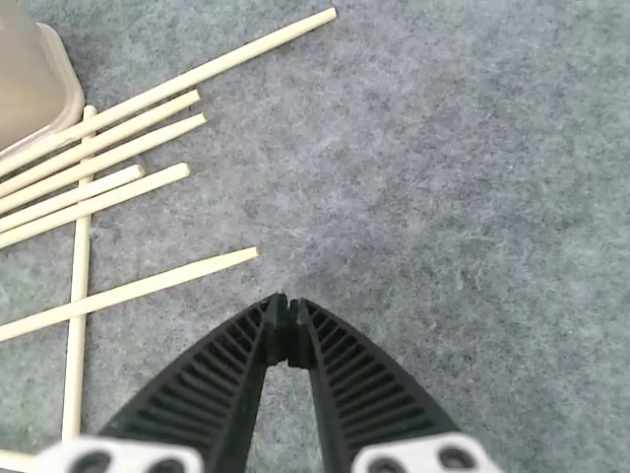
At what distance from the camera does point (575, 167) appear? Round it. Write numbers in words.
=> Sixteen centimetres
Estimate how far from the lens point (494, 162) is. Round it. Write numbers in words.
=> Sixteen centimetres
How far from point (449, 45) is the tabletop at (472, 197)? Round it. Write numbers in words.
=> Seven centimetres
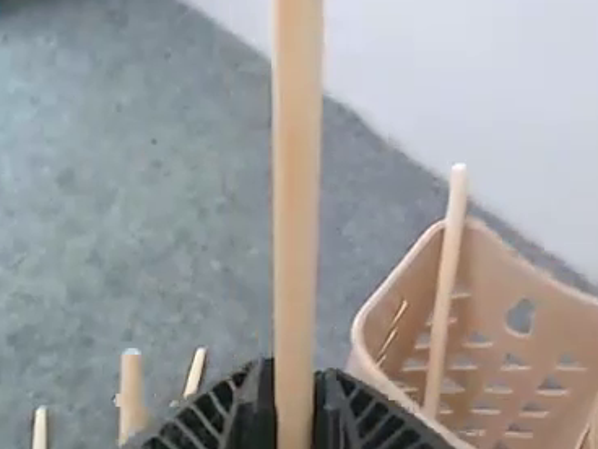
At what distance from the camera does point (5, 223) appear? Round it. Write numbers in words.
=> Forty-one centimetres
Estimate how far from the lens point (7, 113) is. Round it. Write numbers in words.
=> Forty-seven centimetres
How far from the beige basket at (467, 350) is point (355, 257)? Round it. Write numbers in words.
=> Sixteen centimetres
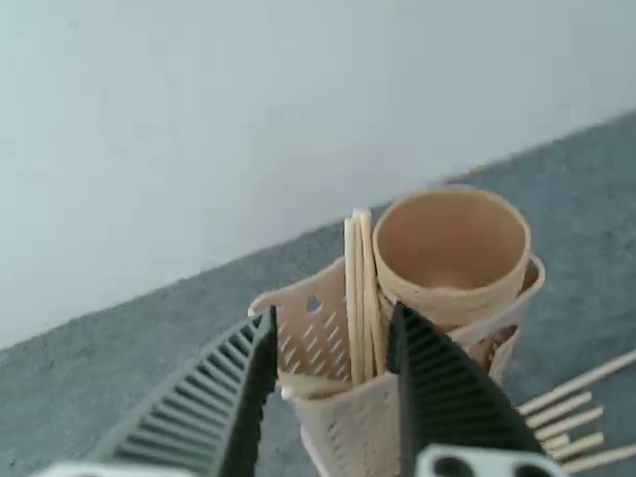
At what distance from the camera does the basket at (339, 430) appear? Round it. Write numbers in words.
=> Twenty-three centimetres
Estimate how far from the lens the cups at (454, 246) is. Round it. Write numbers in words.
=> Twenty-seven centimetres
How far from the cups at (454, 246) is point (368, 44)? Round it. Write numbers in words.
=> Twenty-two centimetres
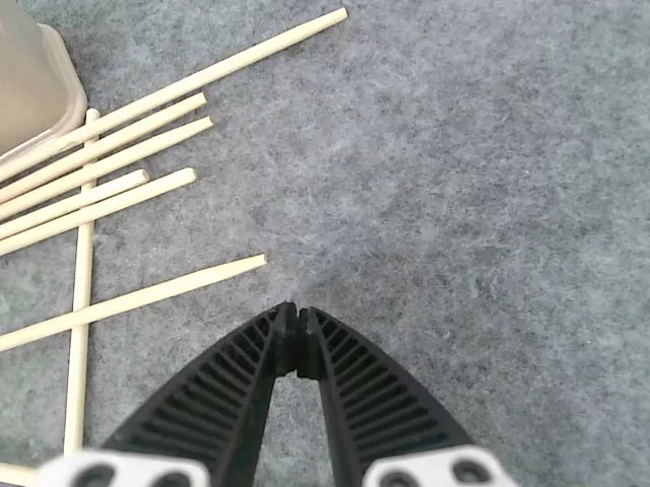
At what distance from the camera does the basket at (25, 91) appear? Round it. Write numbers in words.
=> Eighteen centimetres
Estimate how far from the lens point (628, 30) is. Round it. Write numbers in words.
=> Seventeen centimetres
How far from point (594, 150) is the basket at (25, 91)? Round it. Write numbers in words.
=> Twenty-two centimetres
